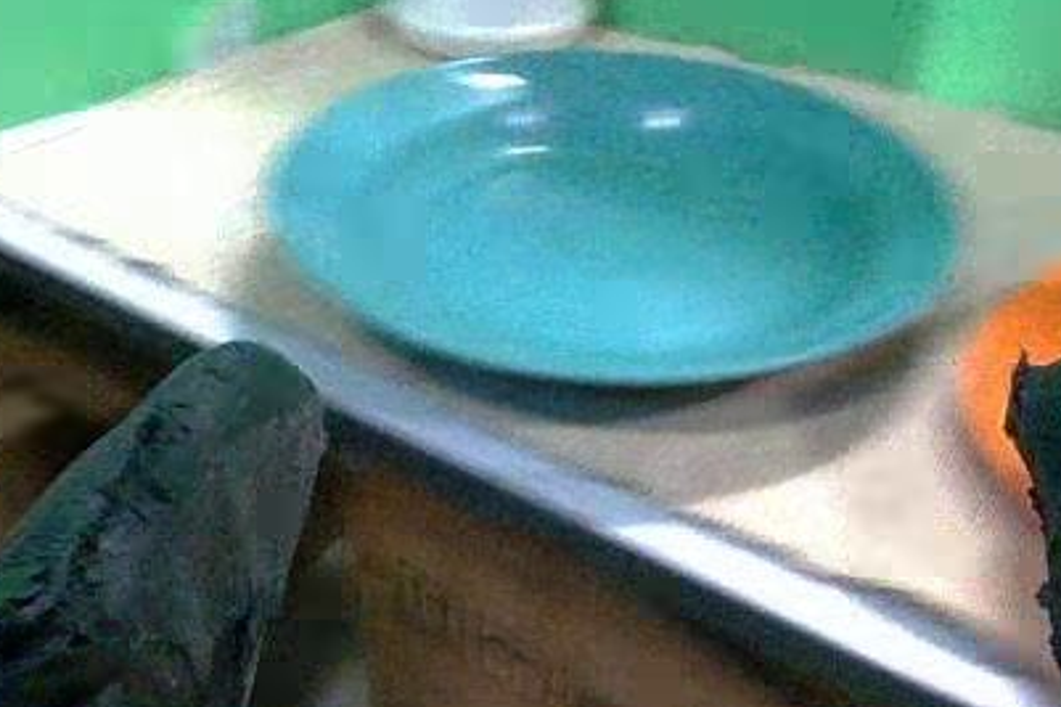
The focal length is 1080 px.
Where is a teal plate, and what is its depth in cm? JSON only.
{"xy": [570, 215], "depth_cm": 37.9}
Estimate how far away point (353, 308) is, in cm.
28.9
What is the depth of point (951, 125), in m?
0.48
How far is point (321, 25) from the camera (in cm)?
53.9
